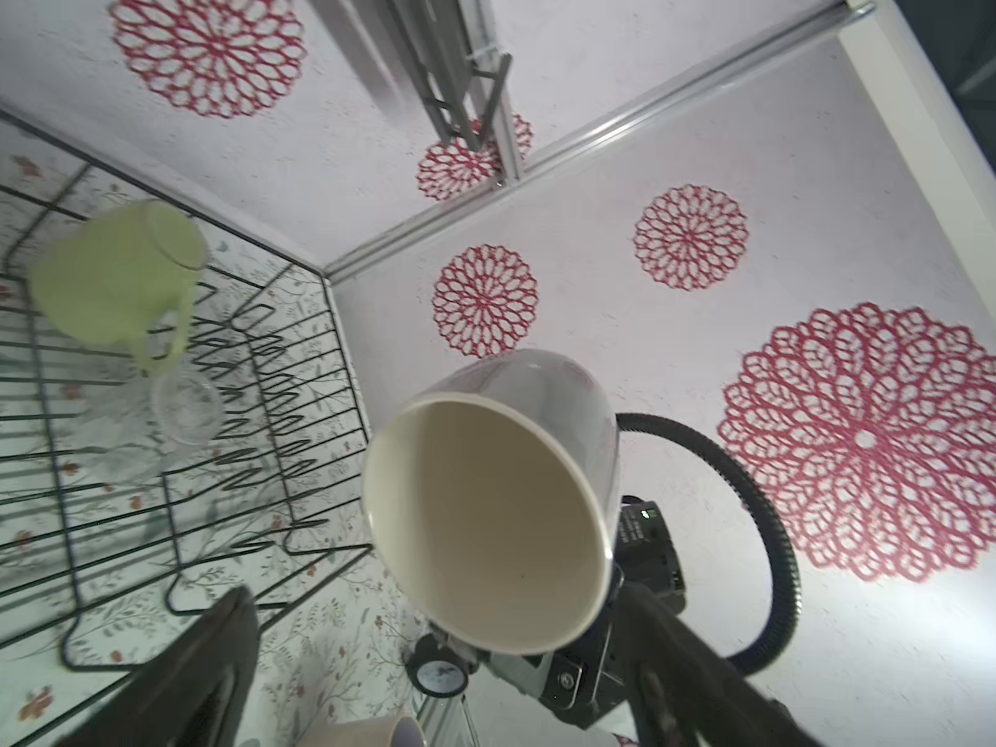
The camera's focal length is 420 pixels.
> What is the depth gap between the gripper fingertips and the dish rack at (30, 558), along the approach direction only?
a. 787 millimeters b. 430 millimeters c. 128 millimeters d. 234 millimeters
c
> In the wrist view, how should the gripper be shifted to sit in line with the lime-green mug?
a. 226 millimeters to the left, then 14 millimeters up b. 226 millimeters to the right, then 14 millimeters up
a
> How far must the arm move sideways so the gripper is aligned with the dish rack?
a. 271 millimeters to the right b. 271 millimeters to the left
b
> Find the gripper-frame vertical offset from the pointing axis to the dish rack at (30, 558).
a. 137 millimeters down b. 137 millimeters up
a
